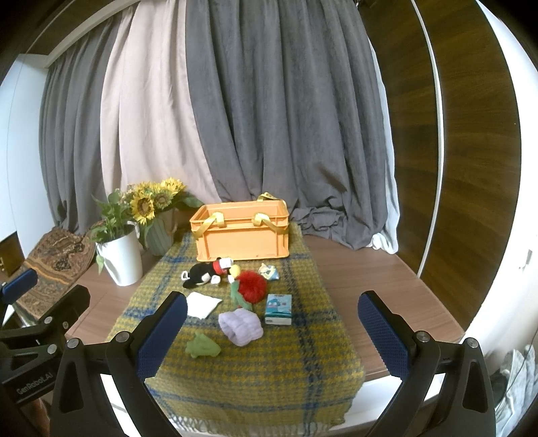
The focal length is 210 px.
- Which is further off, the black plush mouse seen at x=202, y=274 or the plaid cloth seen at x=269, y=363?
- It would be the black plush mouse.
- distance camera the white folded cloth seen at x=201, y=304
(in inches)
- It's about 17.1 in away.
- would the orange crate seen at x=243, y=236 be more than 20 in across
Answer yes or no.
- no
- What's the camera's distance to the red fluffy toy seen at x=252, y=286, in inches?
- It's about 17.2 in away.
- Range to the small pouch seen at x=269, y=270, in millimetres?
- Its depth is about 525 mm.
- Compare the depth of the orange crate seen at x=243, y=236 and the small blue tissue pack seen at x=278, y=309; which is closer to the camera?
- Looks like the small blue tissue pack.
